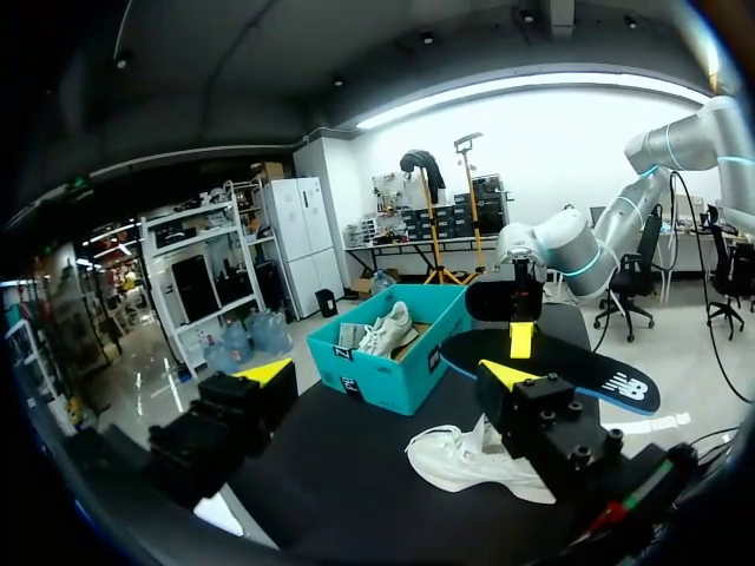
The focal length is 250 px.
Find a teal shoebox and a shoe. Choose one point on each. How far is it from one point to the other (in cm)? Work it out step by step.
Teal shoebox: at (394, 386), depth ≈ 46.1 cm
Shoe: at (392, 330), depth ≈ 69.2 cm
Difference across the image ≈ 6.5 cm
Depth difference = 69.2 - 46.1 = 23.1 cm
Total distance = sqrt(difference across the image^2 + depth difference^2) = sqrt(6.5^2 + 23.1^2) = 24.0 cm
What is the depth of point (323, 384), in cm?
63.7
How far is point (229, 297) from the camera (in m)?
2.615
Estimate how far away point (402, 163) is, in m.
2.610
